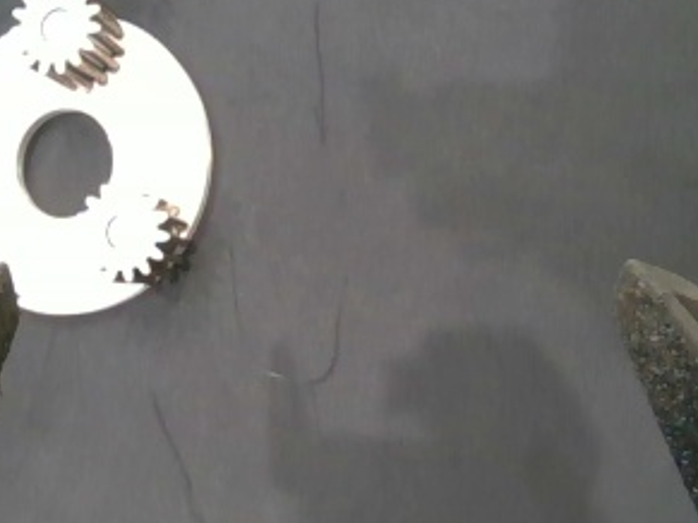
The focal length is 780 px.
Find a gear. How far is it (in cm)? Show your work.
Location: (70, 29)
Endpoints: (39, 70), (94, 0)
Span in pixels = sqrt((94 - 39)^2 + (70 - 0)^2) = 89 px
Physical span ≈ 3.7 cm
Distance = focal length * physical span / span in pixels = 780 * 3.7 / 89 = 32.4 cm
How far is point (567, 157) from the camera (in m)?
0.31
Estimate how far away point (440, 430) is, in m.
0.32
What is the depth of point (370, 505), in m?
0.33
